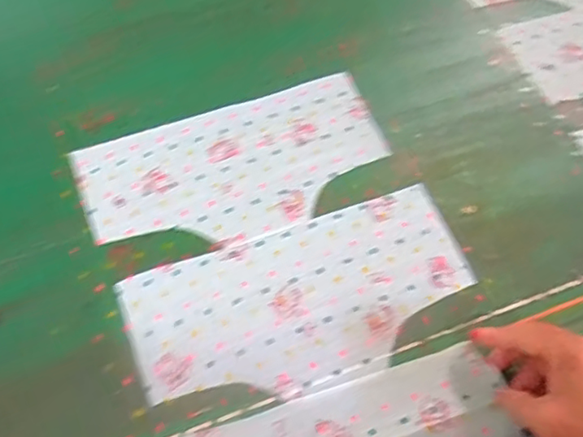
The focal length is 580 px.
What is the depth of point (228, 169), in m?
0.615
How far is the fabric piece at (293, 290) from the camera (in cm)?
55.2
